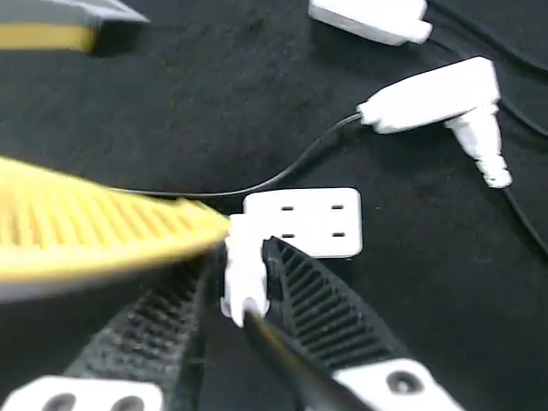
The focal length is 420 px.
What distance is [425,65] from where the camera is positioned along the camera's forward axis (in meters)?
0.217

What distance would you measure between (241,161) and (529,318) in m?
0.152

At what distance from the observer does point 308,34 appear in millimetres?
218

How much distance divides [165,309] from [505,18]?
232 millimetres

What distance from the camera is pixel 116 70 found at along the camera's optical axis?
21.0 cm

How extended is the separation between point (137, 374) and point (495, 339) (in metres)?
0.172

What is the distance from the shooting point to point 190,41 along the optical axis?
0.705ft

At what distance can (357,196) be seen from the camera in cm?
20.3

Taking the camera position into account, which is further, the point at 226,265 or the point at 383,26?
the point at 383,26

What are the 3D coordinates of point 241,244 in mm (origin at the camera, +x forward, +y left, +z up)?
(130, 10, -12)

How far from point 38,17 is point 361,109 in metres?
0.138

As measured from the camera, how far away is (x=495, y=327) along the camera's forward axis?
0.638 ft

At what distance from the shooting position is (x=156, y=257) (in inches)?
3.28

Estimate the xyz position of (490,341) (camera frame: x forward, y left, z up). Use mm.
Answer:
(193, -98, -62)

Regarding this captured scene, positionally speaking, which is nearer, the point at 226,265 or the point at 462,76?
the point at 226,265

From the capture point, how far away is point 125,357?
3.27 inches

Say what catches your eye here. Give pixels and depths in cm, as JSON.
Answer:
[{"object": "small white plug", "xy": [242, 256], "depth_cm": 12.5}, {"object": "outlet block", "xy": [302, 220], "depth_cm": 18.1}]

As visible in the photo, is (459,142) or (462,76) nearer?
(462,76)
